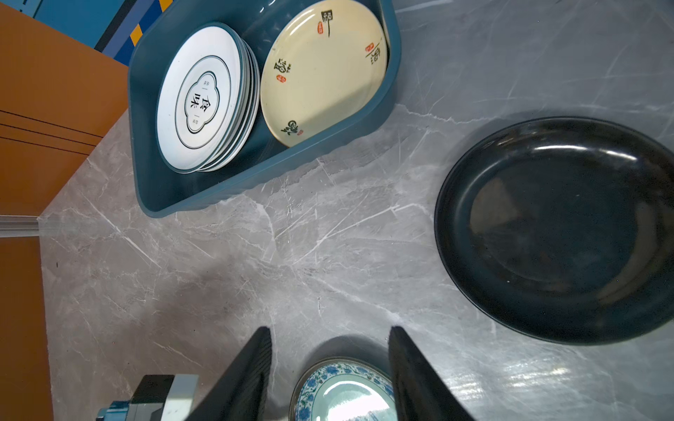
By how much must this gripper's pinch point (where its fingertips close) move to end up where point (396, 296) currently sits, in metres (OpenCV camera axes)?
(0.067, 0.034, 0.137)

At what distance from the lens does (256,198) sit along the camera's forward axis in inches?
12.45

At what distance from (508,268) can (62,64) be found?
67.2 centimetres

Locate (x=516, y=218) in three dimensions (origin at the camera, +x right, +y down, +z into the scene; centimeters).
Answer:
(14.9, 1.1, 18.7)

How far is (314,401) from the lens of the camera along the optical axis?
0.26 meters

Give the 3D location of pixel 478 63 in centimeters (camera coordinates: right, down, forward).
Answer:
(13.5, -11.9, 21.3)

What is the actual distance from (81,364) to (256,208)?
1.822 feet

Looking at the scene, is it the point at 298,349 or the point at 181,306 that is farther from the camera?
the point at 181,306

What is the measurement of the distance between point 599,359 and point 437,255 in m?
0.12

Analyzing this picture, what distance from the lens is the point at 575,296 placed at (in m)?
0.17

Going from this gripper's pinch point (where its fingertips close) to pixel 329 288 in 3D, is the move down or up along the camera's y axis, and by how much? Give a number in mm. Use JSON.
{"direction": "down", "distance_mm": 37}

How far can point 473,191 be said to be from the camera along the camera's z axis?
199 millimetres

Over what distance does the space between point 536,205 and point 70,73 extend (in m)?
0.68

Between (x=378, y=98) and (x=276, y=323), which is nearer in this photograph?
(x=378, y=98)

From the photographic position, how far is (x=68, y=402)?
510 millimetres

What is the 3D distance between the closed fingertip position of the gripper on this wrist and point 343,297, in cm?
16.8

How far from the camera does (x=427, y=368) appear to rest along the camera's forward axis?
0.229 feet

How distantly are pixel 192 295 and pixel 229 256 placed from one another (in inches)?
3.74

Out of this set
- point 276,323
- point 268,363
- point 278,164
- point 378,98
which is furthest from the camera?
point 276,323

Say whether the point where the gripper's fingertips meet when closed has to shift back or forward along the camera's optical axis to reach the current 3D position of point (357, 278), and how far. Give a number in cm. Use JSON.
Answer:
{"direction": "forward", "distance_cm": 15.5}

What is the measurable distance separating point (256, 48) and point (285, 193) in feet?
0.64

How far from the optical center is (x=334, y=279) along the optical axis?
0.26 m

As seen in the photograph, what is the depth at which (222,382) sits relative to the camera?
6.7 cm

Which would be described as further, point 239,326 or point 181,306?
point 181,306

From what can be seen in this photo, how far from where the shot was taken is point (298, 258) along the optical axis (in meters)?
0.28

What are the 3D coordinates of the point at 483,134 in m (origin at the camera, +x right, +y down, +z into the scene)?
(0.135, -0.057, 0.208)

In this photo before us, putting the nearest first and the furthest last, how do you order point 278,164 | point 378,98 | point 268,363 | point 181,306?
point 268,363 < point 378,98 < point 278,164 < point 181,306
